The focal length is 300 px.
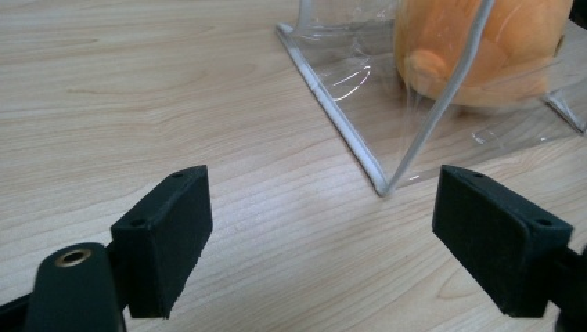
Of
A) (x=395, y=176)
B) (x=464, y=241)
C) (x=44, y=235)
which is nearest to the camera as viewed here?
(x=464, y=241)

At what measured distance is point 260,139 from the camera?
21.9cm

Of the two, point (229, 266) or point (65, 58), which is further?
point (65, 58)

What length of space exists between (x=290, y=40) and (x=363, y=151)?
13.7 centimetres

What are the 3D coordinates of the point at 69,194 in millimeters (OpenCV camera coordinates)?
(-129, 16, 172)

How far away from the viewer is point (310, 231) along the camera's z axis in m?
0.186

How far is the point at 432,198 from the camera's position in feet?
0.712

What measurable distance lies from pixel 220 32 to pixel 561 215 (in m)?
0.325

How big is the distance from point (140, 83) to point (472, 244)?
238 millimetres

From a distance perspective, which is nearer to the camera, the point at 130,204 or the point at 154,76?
the point at 130,204

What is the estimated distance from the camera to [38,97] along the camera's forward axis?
20.5 centimetres

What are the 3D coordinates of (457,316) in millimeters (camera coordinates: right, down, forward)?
(95, 87, 172)

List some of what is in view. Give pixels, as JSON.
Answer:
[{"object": "orange plush toy", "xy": [485, 47]}, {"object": "clear bag", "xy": [360, 89]}]

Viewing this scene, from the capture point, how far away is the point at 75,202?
0.170 metres

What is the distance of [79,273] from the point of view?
57 mm

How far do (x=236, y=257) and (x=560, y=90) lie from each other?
393 millimetres

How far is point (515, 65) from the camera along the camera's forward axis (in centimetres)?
21.0

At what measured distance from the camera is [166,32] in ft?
0.883
